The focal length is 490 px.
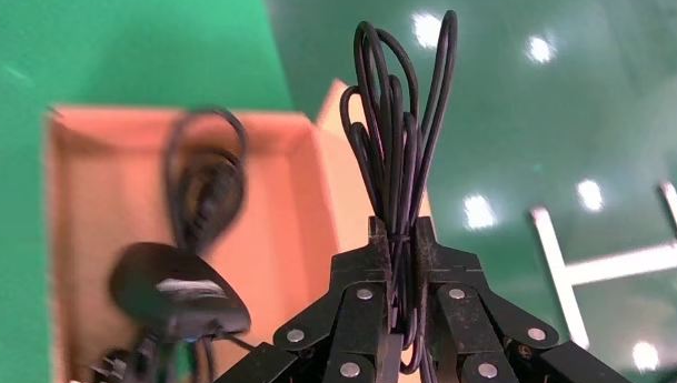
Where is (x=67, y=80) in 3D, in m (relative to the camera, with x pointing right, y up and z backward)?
(-0.205, 0.083, -0.384)

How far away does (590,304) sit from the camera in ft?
1.956

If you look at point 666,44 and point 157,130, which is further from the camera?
point 666,44

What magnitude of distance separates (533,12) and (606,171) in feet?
0.875

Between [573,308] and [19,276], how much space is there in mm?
568

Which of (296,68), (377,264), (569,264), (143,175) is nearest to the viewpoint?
(377,264)

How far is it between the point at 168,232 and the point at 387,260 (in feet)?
0.953

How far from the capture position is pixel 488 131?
0.606 meters

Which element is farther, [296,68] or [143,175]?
[296,68]

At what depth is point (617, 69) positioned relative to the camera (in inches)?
32.18

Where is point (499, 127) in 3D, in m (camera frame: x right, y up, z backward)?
(0.208, 0.083, -0.621)

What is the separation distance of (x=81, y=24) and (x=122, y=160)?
115 mm

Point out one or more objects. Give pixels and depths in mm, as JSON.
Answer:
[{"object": "mouse", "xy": [177, 286], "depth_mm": 303}, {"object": "box floor", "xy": [93, 209], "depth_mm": 362}]

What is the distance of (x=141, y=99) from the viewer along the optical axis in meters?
0.406

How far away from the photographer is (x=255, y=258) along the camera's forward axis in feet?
1.343

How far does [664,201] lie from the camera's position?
29.89 inches

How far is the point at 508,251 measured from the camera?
55.7 cm

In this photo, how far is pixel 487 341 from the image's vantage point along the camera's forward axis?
0.093 meters
